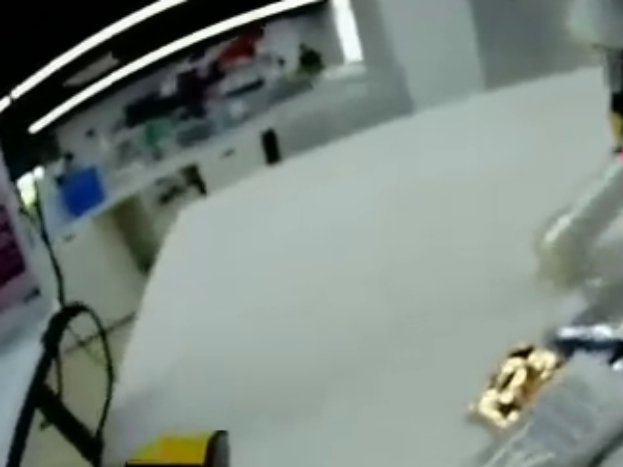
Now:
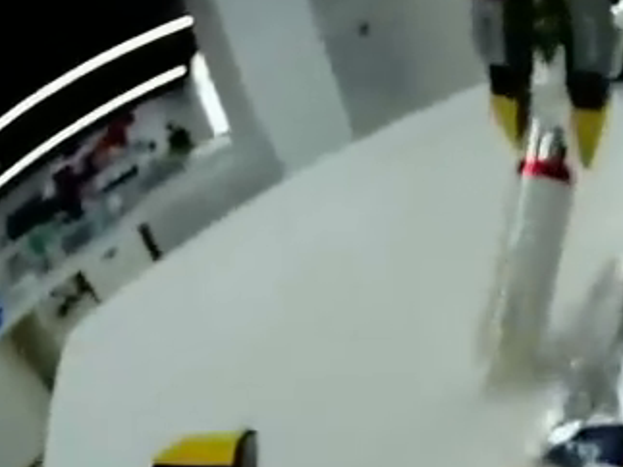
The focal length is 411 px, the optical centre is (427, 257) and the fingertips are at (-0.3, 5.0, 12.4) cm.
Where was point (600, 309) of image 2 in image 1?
out of view
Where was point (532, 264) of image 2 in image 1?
[590, 219]
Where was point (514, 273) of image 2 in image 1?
[575, 218]
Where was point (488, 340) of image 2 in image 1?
[541, 248]
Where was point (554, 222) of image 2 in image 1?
[620, 198]
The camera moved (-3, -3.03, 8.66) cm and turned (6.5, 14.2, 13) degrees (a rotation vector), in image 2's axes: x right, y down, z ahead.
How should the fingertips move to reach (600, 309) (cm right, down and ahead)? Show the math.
Same point in image 1: out of view, so can't triangulate
Depth by eye ≈ 24.5 cm
Right of the camera ≈ 11.1 cm
Down from the camera ≈ 3.3 cm
From the fingertips = (right, down, depth) - fingertips = (11.1, 3.3, 24.5) - (-0.3, 5.0, 12.4) = (11.4, -1.7, 12.1) cm
Would closing now pinch that exact spot? no
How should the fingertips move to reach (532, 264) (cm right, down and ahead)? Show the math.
Same point in image 1: (590, 219)
Lens distortion: too large to triangulate
Depth by eye ≈ 24.3 cm
Right of the camera ≈ 6.4 cm
Down from the camera ≈ 0.4 cm
From the fingertips = (right, down, depth) - fingertips = (6.4, 0.4, 24.3) - (-0.3, 5.0, 12.4) = (6.7, -4.6, 11.9) cm
Would closing now pinch that exact spot? no
